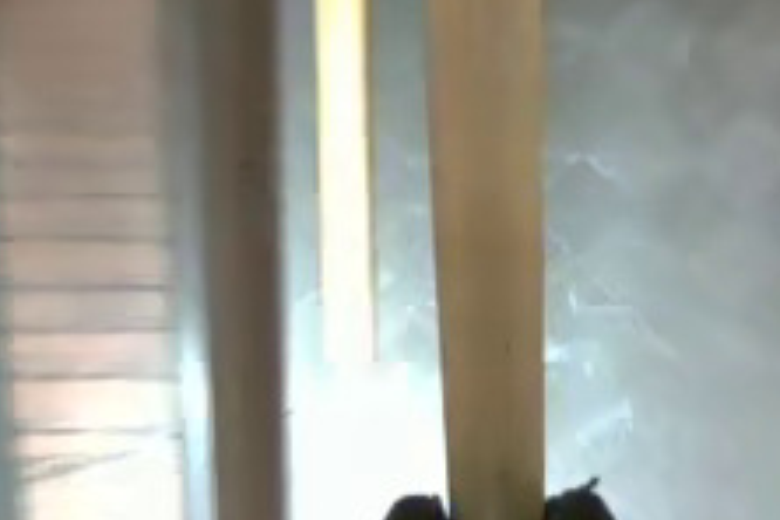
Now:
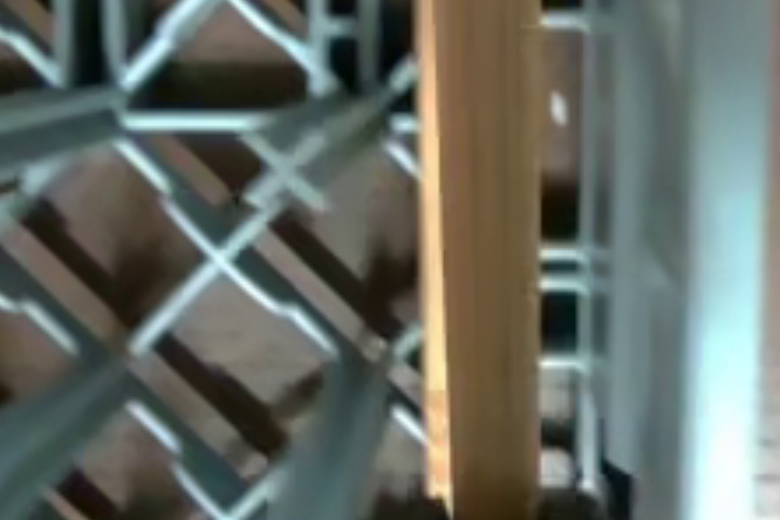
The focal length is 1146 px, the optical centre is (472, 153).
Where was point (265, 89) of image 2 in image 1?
out of view
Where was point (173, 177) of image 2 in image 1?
out of view
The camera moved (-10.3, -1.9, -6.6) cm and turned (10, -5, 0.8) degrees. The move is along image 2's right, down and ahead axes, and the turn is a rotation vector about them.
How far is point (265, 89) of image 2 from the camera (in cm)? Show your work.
Same point in image 1: out of view, so can't triangulate
Estimated depth ≈ 22.7 cm
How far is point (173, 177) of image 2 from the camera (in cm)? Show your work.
Same point in image 1: out of view, so can't triangulate
Estimated depth ≈ 22.4 cm
